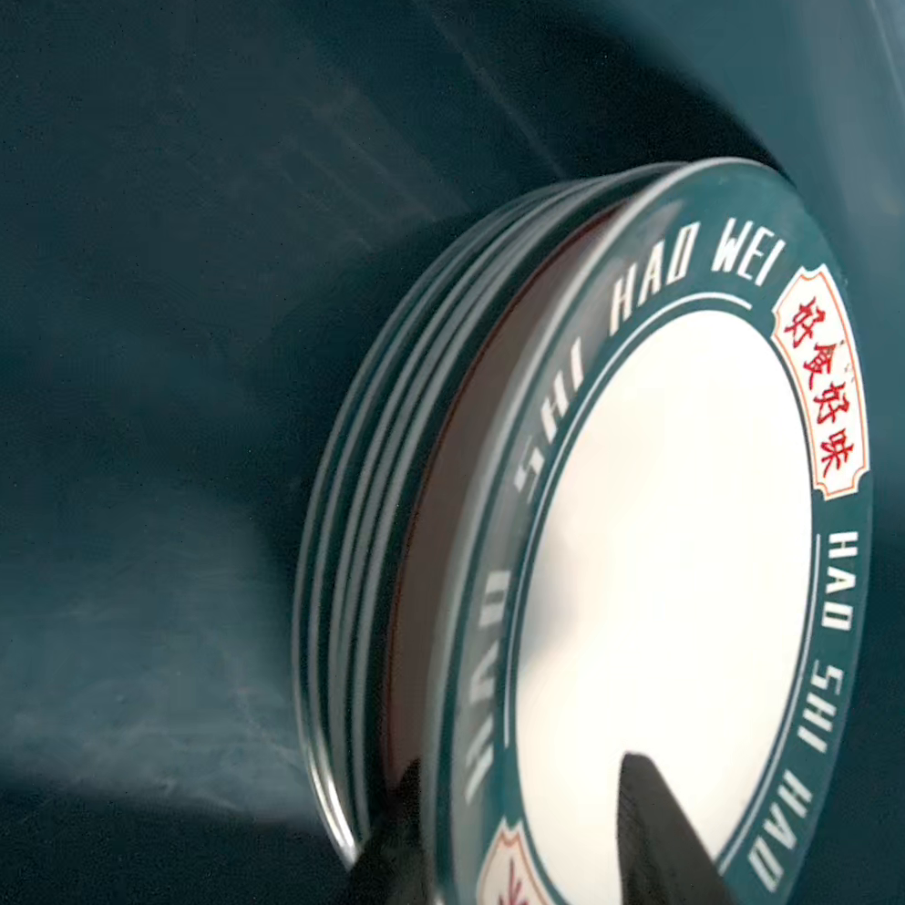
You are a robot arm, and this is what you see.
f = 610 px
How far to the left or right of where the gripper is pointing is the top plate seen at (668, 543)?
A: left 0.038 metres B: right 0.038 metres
B: right 0.038 metres
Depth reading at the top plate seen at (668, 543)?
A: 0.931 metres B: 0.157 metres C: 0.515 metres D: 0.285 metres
B: 0.157 metres
